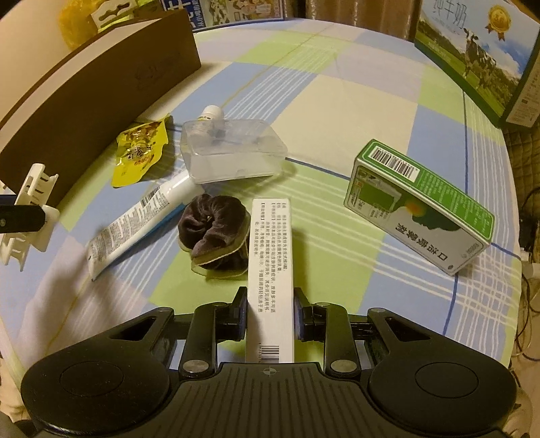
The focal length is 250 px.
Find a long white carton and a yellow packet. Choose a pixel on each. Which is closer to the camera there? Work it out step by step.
Long white carton: pixel (270, 320), depth ≈ 11.8 cm
Yellow packet: pixel (141, 143), depth ≈ 25.0 cm
Comparison: 11.8 < 25.0
Closer to the camera: long white carton
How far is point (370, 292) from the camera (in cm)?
17.0
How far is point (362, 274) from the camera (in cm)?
17.7
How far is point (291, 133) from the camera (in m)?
0.248
